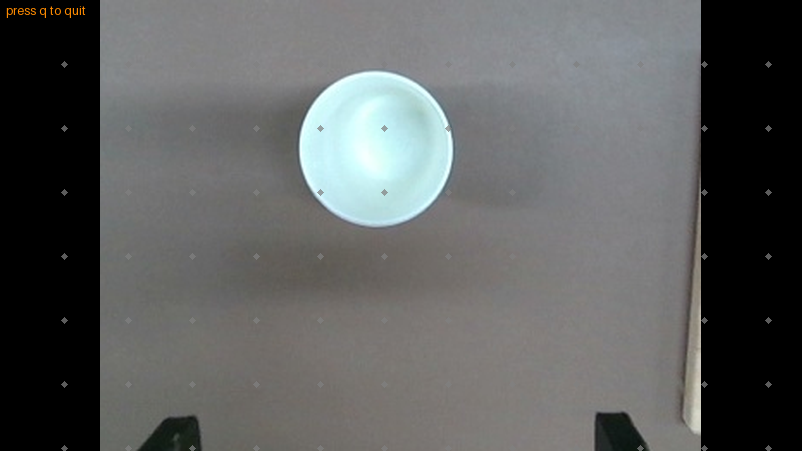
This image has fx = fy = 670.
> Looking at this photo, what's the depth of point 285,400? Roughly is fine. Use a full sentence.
Point 285,400 has a depth from the camera of 445 mm.
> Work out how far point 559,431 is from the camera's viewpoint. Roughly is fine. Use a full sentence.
The camera is separated from point 559,431 by 434 mm.
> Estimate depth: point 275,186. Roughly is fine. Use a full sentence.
Along the camera's viewing axis, point 275,186 is 420 mm out.
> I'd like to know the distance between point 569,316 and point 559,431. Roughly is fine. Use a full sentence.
From point 569,316 to point 559,431 it is 78 mm.
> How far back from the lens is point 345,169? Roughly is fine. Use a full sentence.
Point 345,169 sits 391 mm from the camera.
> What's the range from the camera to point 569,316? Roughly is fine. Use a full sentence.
From the viewpoint of this photo, point 569,316 is 419 mm away.
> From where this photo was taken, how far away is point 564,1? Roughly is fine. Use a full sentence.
Point 564,1 sits 384 mm from the camera.
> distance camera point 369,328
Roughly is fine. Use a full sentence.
The picture puts point 369,328 at a depth of 432 mm.
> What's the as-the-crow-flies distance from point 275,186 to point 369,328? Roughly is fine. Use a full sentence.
Going straight from point 275,186 to point 369,328 covers 107 mm.
